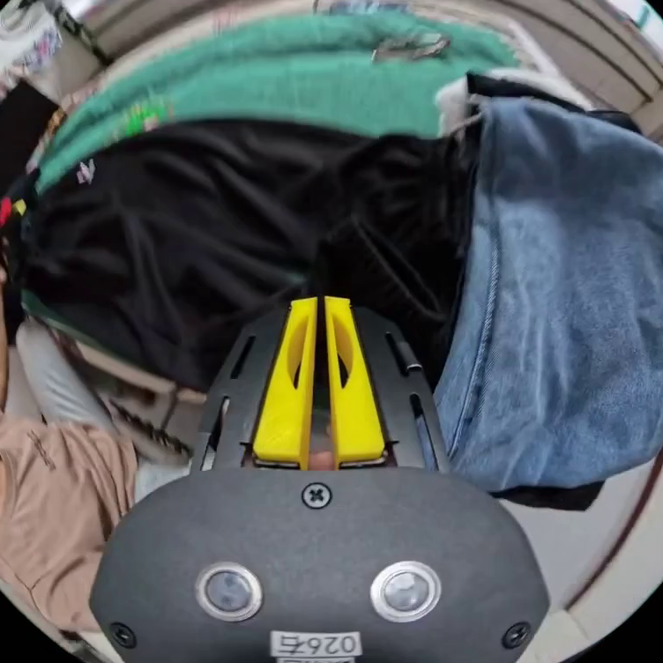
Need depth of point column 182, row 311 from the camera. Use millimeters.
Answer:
287 mm
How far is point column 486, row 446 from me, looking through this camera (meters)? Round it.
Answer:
0.17 m
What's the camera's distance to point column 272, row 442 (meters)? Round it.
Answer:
0.06 m
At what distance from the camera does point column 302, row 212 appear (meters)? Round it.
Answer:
0.28 m
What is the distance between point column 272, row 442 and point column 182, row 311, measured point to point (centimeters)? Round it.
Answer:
29 cm
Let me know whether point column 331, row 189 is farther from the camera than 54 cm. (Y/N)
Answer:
N
